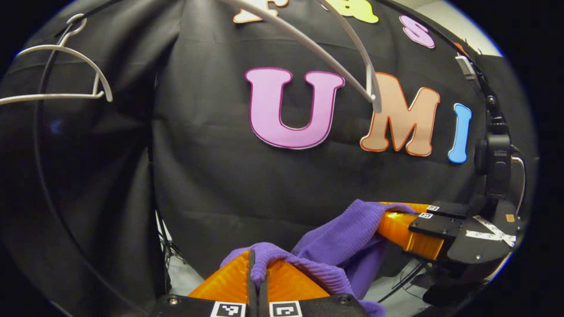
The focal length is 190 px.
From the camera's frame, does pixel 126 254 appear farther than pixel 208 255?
No

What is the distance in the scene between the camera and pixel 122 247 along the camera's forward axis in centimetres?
37.6

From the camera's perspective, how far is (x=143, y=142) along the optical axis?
51.9 centimetres

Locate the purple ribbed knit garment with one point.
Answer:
[345,240]

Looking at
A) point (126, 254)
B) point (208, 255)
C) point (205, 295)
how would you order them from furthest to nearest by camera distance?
point (208, 255) → point (126, 254) → point (205, 295)

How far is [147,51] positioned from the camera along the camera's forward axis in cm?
37.8

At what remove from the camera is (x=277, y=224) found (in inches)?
23.15

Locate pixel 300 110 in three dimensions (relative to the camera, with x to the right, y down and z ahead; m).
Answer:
(0.060, -0.166, 0.558)

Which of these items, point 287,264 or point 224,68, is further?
point 224,68

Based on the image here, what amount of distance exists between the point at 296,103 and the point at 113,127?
1.813 ft

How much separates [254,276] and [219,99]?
22.77 inches

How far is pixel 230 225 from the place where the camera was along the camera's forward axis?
0.574 meters

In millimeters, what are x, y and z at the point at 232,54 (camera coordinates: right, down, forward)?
(-148, -387, 506)

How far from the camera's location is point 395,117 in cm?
49.8

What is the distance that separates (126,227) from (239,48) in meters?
0.776

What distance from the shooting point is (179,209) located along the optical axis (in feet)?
1.865

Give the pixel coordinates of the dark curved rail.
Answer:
(45, 188)

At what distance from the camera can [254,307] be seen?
0.197 ft

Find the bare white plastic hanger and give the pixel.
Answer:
(305, 17)

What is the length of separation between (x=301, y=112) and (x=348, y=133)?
161 mm
